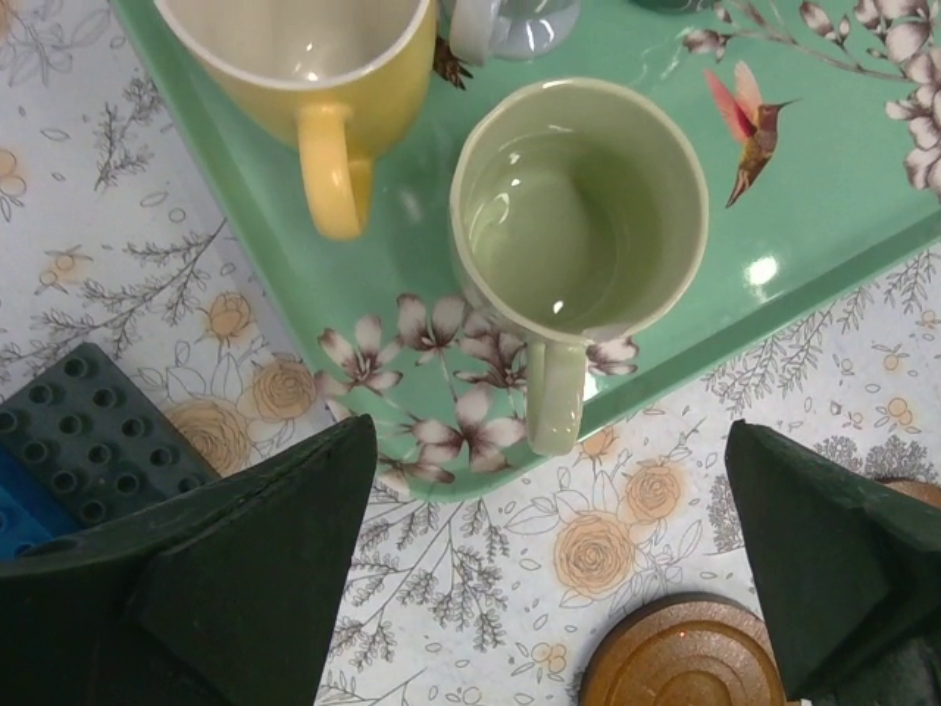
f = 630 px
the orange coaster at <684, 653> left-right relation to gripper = right
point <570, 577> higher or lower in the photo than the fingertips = lower
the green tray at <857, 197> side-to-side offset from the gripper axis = 15.6 centimetres to the right
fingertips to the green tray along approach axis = 19.3 centimetres
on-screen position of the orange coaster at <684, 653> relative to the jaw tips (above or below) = below
